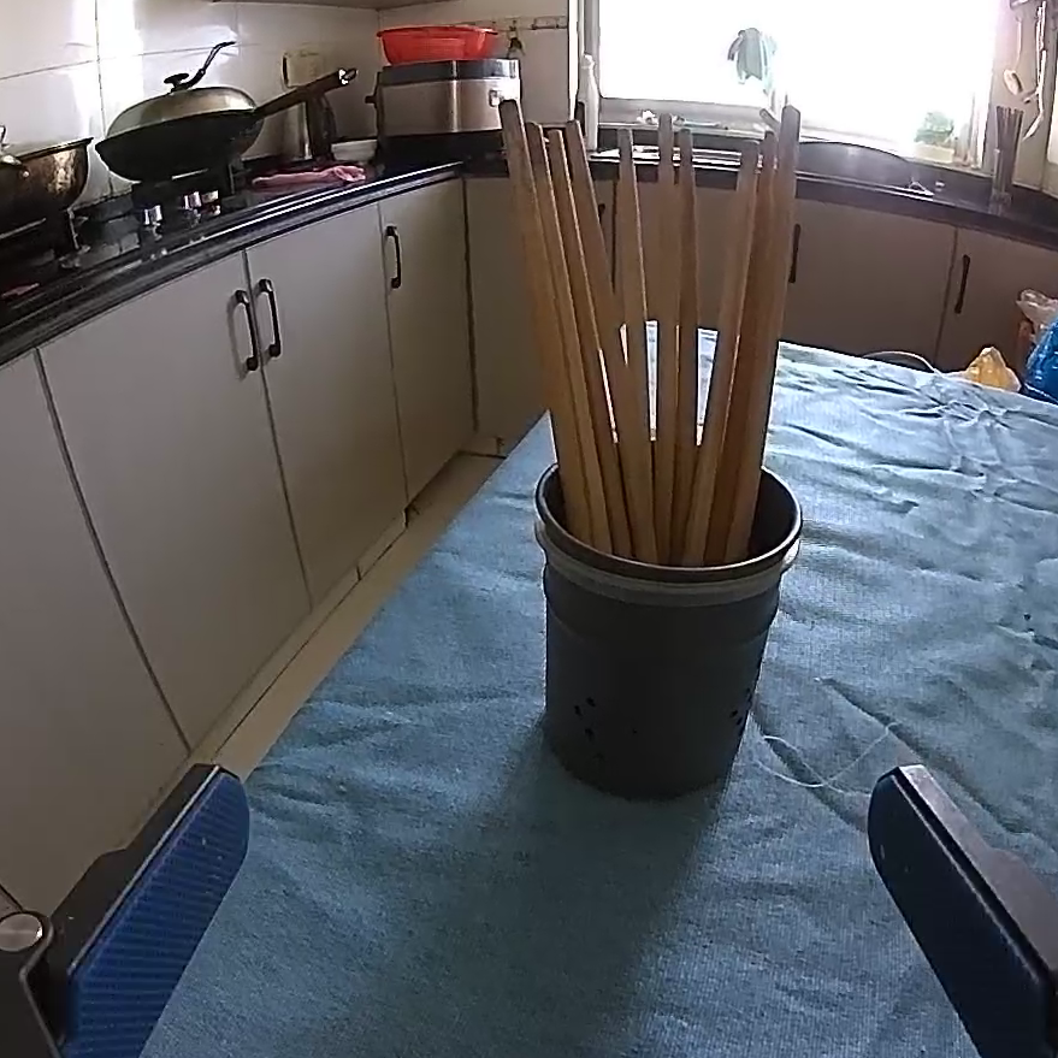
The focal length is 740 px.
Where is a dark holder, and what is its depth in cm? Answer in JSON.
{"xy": [665, 650], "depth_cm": 20.7}
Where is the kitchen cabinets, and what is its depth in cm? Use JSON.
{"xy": [289, 426], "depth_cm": 115.8}
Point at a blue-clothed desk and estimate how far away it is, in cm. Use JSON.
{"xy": [1050, 620], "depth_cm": 32.5}
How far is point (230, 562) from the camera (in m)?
1.080
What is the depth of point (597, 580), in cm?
19.9
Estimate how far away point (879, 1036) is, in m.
0.170
